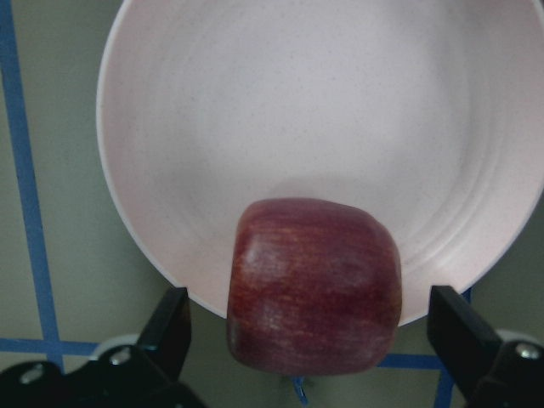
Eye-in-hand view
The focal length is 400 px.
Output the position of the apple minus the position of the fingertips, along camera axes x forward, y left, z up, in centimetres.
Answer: -2.2, -0.1, 0.7
